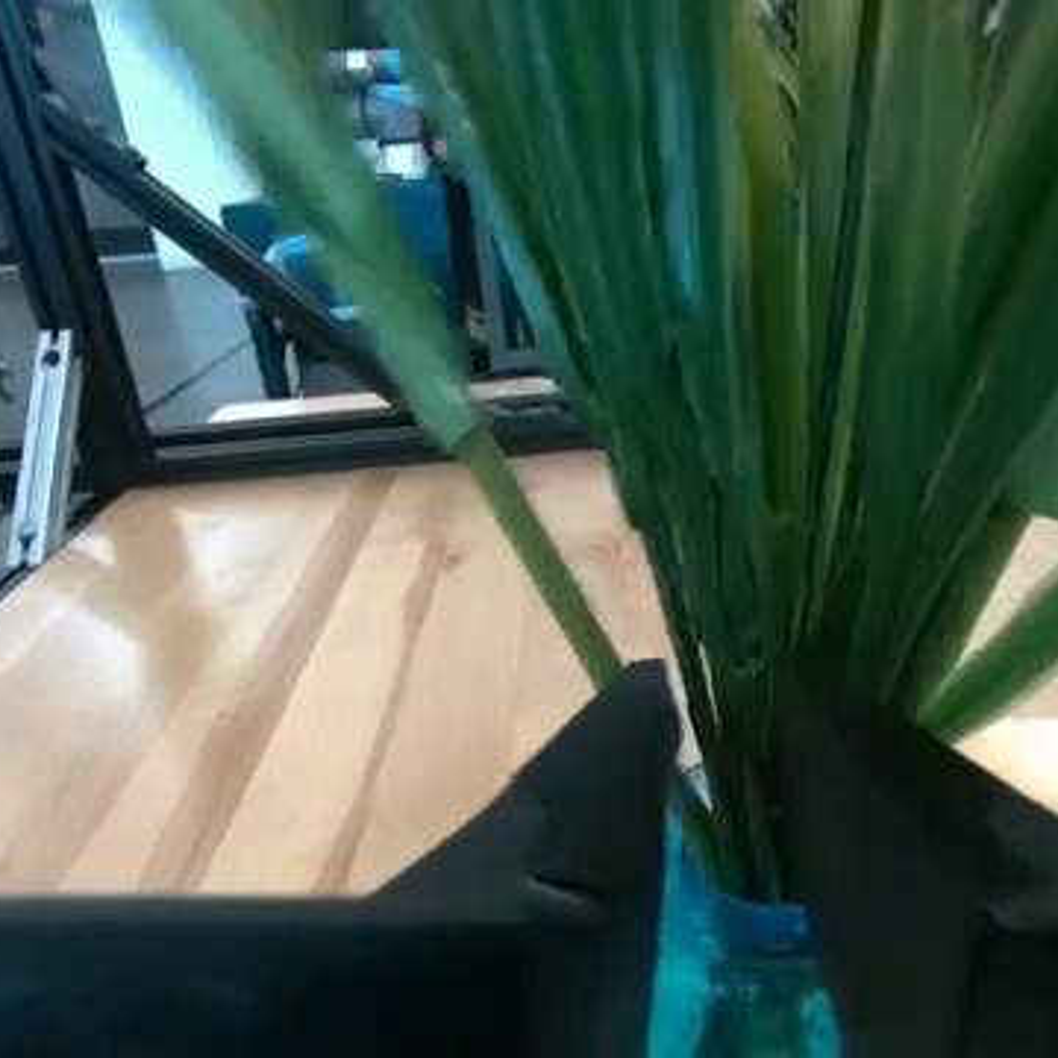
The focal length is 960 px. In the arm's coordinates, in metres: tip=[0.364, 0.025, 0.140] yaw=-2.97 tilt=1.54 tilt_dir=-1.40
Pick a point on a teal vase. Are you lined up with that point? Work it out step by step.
Teal vase: at (742, 1003)
Going straight down, the gripper lands at: (733, 697)
Offset right in the image ≈ -0.002 m
Offset up in the image ≈ -0.013 m
Image right, in the arm's axes = (cos(yaw), sin(yaw)) = (cos(-2.97), sin(-2.97)) = (-0.985, -0.171)
Image up, in the arm's axes = (-sin(yaw), cos(yaw)) = (0.171, -0.985)
Move = offset right · image right + offset up · image up = -0.002 · (-0.985, -0.171) + (-0.013) · (0.171, -0.985) = (0.000, 0.013) m
New position = tip + move = (0.364, 0.025) + (0.000, 0.013) = (0.364, 0.038) m
Length of the move = √(0.000² + 0.013²) = 0.013 m
Lined up (within 0.02 m)? 0.013 < 0.02, so yes
